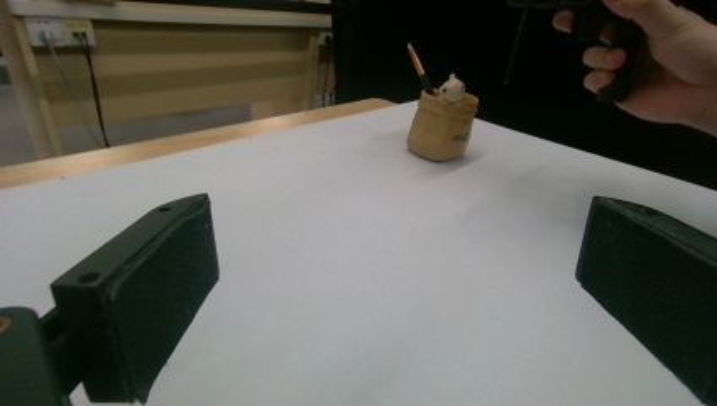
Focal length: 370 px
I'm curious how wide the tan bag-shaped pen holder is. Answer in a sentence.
The tan bag-shaped pen holder has a width of 2.9 in.
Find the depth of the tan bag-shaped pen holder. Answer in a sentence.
In this image, the depth of the tan bag-shaped pen holder is roughly 17.9 in.
